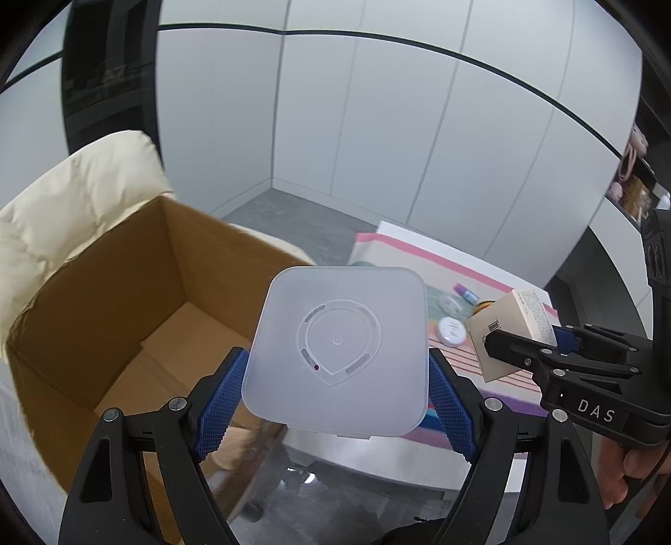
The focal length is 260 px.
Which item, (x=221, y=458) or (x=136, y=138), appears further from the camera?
(x=136, y=138)

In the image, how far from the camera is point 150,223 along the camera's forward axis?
0.899 ft

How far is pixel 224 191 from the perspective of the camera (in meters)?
1.226

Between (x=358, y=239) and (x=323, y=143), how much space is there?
93.4 centimetres

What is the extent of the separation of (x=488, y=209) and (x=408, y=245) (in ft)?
2.638

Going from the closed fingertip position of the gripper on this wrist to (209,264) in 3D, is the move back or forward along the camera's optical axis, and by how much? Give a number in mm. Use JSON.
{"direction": "forward", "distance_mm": 188}

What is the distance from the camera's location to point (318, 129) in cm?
120.1

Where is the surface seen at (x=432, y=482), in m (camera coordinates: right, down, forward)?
(0.131, 0.262, 0.244)

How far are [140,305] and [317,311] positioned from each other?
13.49 inches

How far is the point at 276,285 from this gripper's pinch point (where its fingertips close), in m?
0.045

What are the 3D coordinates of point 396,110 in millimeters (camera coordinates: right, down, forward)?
(291, -801, 969)

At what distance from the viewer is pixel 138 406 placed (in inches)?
10.66

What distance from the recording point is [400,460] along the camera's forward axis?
267 millimetres

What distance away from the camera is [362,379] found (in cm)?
9.9

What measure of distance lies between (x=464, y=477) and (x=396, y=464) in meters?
0.110

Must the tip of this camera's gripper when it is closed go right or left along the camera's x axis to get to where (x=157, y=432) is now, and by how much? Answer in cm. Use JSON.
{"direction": "left", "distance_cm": 5.4}

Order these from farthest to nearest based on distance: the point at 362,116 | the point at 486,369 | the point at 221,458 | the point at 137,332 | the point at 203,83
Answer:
the point at 362,116 > the point at 203,83 > the point at 137,332 > the point at 221,458 > the point at 486,369

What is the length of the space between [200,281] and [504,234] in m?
1.321

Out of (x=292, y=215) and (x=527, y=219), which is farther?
(x=292, y=215)

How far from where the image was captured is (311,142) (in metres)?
1.271

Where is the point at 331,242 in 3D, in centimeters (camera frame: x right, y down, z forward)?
(-0.9, -20.9, 128.8)

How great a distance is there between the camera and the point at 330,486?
56.2cm

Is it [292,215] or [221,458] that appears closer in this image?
[221,458]

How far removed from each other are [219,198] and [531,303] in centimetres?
137.9

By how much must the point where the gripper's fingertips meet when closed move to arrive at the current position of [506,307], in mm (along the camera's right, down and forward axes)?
(114, -19, 10)

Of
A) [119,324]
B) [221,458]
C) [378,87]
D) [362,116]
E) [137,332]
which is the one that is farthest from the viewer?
[362,116]

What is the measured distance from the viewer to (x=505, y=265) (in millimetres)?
1178
